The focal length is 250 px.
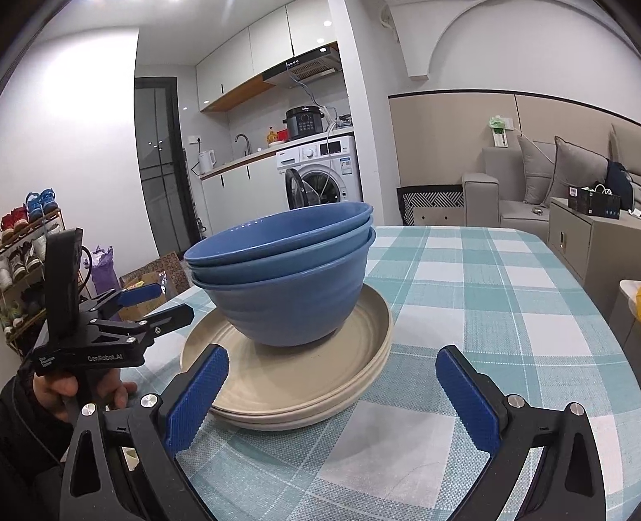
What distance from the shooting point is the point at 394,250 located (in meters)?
0.488

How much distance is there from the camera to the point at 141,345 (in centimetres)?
13.8

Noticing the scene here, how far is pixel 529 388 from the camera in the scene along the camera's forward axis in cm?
13.0

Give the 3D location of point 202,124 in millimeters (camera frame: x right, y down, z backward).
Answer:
(-1359, -1572, -2376)

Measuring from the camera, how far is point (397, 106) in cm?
170.2

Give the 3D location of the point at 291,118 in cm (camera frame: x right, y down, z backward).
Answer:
(-23.2, -108.2, -169.6)

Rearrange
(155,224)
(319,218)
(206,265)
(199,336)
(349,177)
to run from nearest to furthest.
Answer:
(206,265), (199,336), (319,218), (349,177), (155,224)

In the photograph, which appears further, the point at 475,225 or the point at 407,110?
the point at 407,110

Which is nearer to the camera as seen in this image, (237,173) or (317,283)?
(317,283)

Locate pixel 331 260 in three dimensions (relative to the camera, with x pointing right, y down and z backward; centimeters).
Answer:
(0.7, 0.0, -15.9)

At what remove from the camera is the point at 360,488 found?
0.333ft

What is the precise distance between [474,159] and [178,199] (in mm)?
2751

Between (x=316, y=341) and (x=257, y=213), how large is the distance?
2141 mm

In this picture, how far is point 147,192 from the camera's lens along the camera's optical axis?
200.3 cm

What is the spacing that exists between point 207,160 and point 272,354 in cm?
271.9

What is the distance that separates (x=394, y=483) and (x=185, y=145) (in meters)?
2.973

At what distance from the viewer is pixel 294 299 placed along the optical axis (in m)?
0.162

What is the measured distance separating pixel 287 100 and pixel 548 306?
2655mm

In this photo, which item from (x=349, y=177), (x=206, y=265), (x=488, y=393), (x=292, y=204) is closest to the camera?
(x=488, y=393)

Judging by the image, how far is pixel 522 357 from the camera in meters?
0.162

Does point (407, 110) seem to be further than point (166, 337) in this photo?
Yes

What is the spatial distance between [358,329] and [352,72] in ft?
5.485

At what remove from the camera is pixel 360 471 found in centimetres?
11.4
